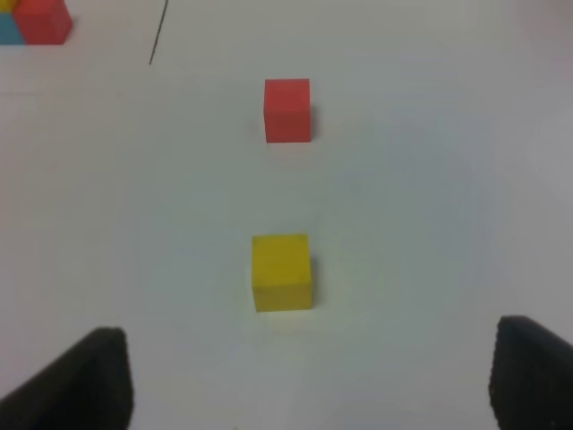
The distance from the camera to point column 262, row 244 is 38.7 cm.
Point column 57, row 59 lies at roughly 58.2 cm from the camera.
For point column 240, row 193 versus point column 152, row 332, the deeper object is point column 240, row 193.
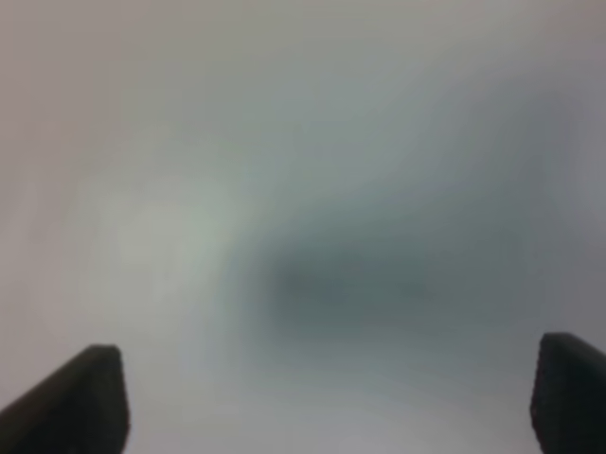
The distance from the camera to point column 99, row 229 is 20.9 cm.
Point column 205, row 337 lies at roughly 21.2 cm from the camera.
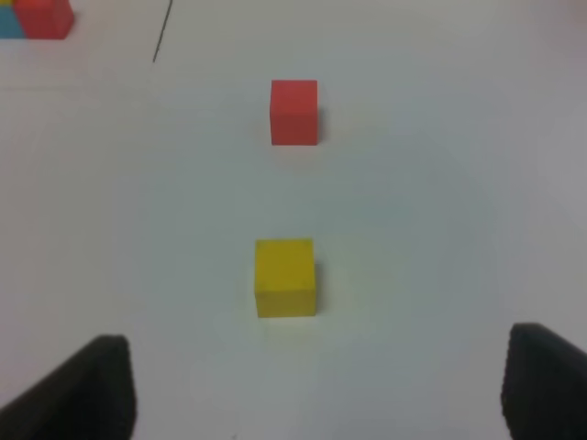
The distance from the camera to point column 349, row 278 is 41.4 cm.
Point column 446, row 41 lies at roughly 59.2 cm from the camera.
